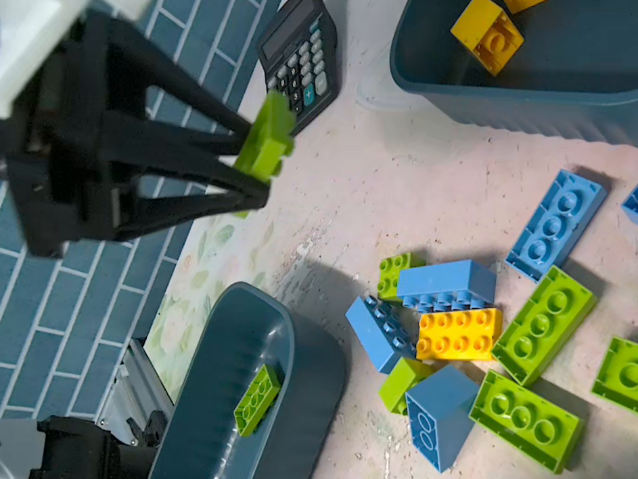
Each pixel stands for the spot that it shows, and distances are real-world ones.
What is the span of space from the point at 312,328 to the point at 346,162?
18.8cm

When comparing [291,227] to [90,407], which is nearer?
[291,227]

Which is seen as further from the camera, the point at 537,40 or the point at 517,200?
the point at 537,40

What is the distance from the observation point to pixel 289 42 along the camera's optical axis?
25.05 inches

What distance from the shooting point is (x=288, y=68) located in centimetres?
62.8

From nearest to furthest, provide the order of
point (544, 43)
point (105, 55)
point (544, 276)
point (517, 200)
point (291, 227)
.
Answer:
1. point (105, 55)
2. point (544, 276)
3. point (517, 200)
4. point (544, 43)
5. point (291, 227)

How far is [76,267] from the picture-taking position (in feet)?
2.59

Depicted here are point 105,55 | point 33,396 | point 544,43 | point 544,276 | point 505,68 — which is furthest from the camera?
point 33,396

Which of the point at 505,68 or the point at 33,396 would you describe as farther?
the point at 33,396

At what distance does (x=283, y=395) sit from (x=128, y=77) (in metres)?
0.20

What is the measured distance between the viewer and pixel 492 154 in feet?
1.12

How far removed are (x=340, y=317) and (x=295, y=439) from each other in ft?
0.36

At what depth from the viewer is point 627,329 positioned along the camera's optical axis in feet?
0.71

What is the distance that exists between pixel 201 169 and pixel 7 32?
68 millimetres

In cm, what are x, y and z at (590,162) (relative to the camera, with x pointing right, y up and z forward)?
(17.3, 4.7, 27.3)

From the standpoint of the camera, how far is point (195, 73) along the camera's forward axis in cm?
81.7

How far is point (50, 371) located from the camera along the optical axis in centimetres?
80.0

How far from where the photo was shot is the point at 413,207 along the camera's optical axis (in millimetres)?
389

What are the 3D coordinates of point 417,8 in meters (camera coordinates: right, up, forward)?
(0.080, 0.161, 0.373)

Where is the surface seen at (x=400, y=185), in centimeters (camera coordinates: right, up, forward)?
(7.7, 4.2, 41.3)

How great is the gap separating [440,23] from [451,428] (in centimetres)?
29.1

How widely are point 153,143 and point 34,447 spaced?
15.09 inches

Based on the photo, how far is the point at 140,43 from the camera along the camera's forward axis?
232 mm
